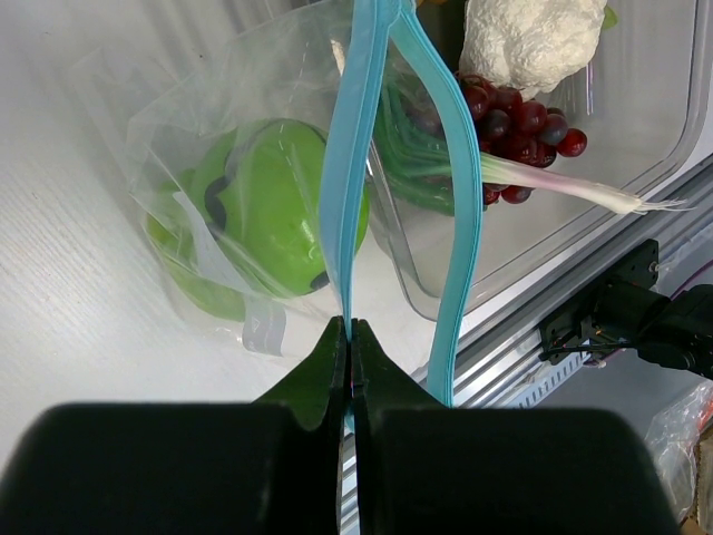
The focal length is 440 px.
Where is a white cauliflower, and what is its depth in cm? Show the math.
Location: (526, 45)
Endpoints: (464, 49), (595, 49)
Size in the image = 595 - 464 = 131 px
Real size ~ 8.6 cm
Depth = focal length * real size / size in the image = 440 * 8.6 / 131 = 28.9 cm
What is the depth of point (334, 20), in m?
0.273
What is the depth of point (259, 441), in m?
0.031
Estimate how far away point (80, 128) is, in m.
0.238
